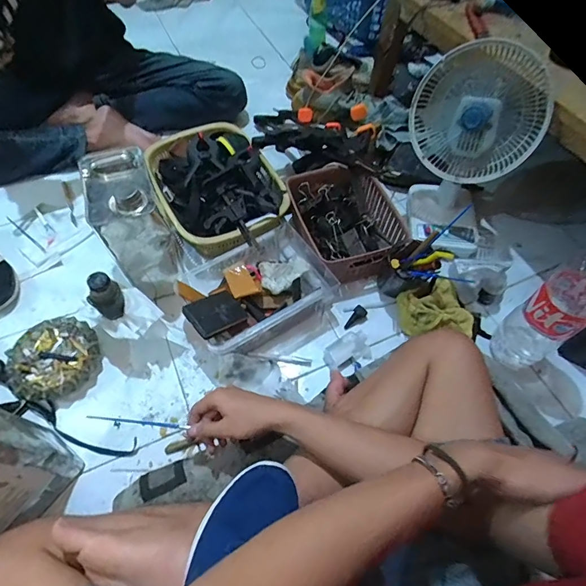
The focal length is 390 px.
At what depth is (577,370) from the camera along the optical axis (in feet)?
2.307

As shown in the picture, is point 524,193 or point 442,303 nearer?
point 442,303

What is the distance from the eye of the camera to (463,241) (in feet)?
2.698

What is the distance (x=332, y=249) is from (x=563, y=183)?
2.145 feet

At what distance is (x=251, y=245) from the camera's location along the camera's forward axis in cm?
72.6

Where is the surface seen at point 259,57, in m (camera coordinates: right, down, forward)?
(-0.107, -0.754, 1.240)

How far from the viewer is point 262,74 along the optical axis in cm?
118.8

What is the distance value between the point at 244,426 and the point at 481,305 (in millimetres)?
536

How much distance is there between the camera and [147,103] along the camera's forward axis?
0.997 meters

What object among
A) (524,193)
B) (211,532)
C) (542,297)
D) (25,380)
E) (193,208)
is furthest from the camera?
(524,193)

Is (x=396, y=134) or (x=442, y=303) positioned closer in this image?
(x=442, y=303)

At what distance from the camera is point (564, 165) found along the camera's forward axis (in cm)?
90.2

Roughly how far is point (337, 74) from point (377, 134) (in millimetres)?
235

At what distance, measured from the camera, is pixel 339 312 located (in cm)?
77.4

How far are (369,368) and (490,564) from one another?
309 mm

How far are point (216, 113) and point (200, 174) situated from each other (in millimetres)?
246

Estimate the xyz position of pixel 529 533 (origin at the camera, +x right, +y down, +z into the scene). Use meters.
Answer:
(0.207, 0.211, 0.340)

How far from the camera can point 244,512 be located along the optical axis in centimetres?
41.9

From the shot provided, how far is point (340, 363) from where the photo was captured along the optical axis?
0.709 metres

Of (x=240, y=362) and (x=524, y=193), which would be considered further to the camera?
(x=524, y=193)

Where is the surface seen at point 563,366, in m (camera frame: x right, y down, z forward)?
(0.492, 0.133, 0.706)

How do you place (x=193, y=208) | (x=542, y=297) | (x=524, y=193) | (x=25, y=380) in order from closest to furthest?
(x=542, y=297) → (x=25, y=380) → (x=193, y=208) → (x=524, y=193)

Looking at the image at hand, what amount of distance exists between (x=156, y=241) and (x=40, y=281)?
31.8 centimetres
